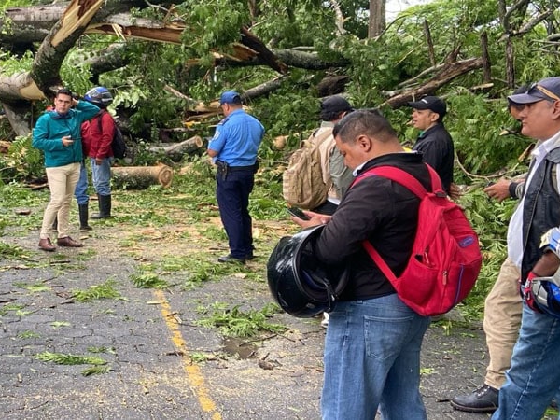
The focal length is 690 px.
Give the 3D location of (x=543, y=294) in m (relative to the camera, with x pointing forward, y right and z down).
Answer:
(3.04, 1.16, 0.37)

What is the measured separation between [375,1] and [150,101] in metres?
5.60

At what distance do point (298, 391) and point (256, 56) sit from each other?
11.0 metres

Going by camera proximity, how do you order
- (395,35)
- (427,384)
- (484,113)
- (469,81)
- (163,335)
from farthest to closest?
1. (395,35)
2. (469,81)
3. (484,113)
4. (163,335)
5. (427,384)

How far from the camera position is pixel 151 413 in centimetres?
412

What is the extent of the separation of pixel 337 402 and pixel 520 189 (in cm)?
169

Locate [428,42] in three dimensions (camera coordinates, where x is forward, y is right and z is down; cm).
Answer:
(1313, 283, -319)

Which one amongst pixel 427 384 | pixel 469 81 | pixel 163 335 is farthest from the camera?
pixel 469 81

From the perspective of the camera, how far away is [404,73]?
1399cm

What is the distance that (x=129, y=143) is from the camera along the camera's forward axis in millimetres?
15559

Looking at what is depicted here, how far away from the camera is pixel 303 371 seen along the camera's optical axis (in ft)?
16.2

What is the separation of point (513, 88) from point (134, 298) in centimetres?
734

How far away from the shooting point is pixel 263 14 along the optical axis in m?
16.8

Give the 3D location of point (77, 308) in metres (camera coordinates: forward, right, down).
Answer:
(6.21, -1.81, 0.88)

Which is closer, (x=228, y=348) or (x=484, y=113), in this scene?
(x=228, y=348)

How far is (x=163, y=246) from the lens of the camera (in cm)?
906

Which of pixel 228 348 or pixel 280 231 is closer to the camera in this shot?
pixel 228 348

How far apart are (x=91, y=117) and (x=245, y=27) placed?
6123 mm

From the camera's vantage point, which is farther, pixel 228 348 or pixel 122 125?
pixel 122 125

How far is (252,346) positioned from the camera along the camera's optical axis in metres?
5.41

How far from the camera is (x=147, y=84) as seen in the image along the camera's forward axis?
1531cm

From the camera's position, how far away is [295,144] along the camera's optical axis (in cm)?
1397

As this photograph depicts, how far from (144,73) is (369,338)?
13196 mm
